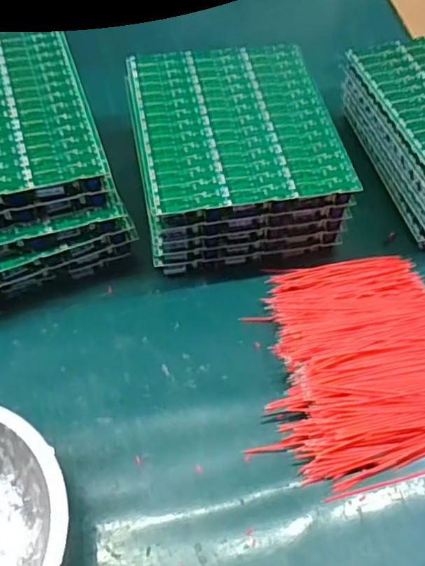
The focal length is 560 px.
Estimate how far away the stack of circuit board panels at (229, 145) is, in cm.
38.4
